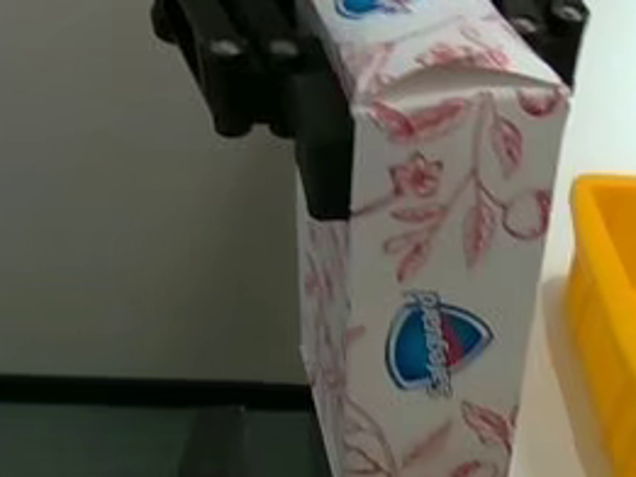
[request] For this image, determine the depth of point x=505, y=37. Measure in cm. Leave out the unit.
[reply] 15.6
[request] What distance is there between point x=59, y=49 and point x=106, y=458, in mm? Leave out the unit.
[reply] 535
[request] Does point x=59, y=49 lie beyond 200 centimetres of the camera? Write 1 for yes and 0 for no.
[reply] 0
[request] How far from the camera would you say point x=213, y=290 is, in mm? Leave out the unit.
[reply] 1199
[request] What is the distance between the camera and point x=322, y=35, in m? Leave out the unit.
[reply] 0.171
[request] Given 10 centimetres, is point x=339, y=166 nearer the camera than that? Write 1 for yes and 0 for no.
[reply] 0
